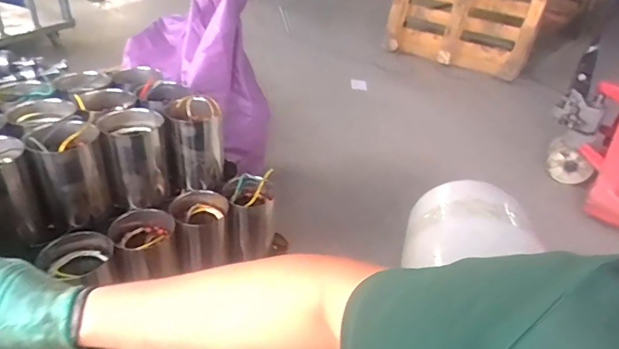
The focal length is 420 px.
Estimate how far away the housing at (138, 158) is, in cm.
67.0
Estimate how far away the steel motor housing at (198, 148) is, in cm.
72.4
